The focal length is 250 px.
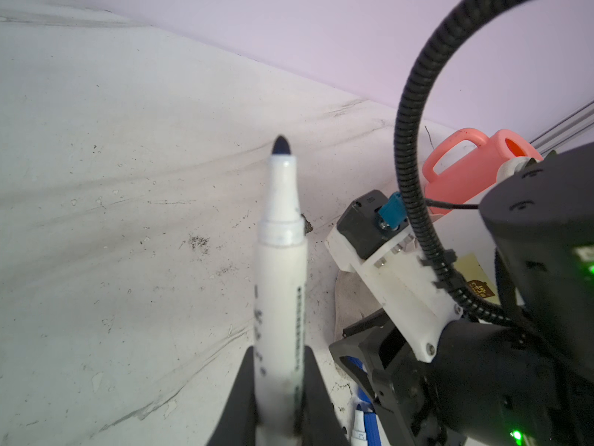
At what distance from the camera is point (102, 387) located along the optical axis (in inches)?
6.87

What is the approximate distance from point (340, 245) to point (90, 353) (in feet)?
0.654

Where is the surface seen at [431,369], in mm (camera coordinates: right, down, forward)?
(76, 77, 149)

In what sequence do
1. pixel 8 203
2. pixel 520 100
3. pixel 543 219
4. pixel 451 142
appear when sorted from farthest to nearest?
pixel 520 100
pixel 451 142
pixel 8 203
pixel 543 219

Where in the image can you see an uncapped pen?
(280, 270)

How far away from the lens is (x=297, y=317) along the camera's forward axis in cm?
6.2

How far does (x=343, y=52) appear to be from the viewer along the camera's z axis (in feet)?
1.346

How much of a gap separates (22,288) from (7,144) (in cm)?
13.2

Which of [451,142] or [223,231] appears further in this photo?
[451,142]

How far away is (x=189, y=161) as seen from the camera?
0.917 ft

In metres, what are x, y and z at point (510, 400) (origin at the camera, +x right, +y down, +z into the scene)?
(0.094, 0.073, 0.119)

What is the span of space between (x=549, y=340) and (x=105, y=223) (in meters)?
0.297

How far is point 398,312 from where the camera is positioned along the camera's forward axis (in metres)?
0.153

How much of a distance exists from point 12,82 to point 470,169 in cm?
55.4

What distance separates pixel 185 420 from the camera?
0.187 metres

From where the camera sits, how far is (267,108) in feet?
1.204

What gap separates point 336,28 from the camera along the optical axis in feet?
1.245

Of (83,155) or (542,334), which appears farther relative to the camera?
(83,155)
